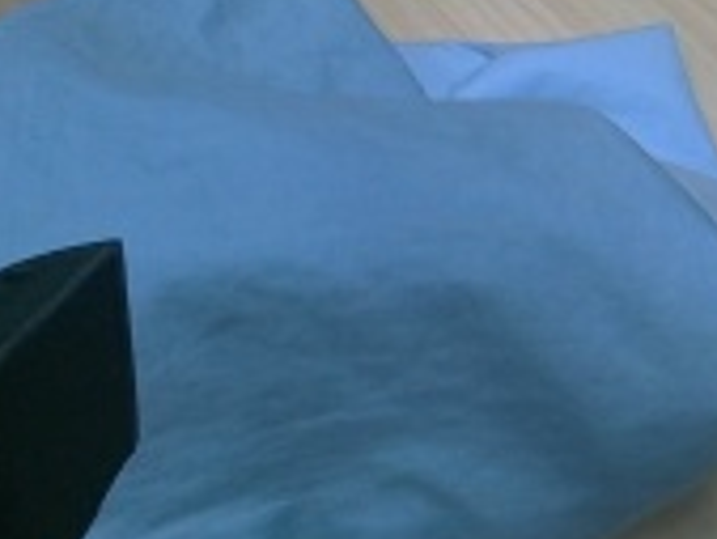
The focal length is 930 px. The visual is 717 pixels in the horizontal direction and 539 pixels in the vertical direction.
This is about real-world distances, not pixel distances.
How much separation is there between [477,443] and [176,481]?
0.170 feet

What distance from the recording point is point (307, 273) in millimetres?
152

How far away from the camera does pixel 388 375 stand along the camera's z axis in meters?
0.16

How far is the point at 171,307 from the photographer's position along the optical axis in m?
0.15

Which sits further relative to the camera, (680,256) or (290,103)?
(290,103)

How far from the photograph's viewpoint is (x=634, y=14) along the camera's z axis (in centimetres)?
26.2

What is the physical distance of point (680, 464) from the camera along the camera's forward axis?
0.499ft

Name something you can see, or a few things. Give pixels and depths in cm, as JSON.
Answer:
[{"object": "folded blue cloth", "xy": [362, 320], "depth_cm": 15.3}]

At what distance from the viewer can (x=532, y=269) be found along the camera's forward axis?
0.15 m

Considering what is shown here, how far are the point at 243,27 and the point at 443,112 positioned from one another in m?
0.07

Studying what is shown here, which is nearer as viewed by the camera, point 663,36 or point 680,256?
point 680,256

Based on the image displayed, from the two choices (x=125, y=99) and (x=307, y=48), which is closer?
(x=125, y=99)

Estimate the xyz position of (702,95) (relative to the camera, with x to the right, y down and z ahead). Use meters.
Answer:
(0.094, -0.048, 0.242)

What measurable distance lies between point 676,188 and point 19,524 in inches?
4.92

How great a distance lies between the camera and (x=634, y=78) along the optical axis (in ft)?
0.74

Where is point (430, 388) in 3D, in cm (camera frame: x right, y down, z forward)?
(1.3, 2.0, 15.6)

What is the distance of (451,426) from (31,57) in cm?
10.6

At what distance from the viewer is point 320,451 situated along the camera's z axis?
0.16 meters
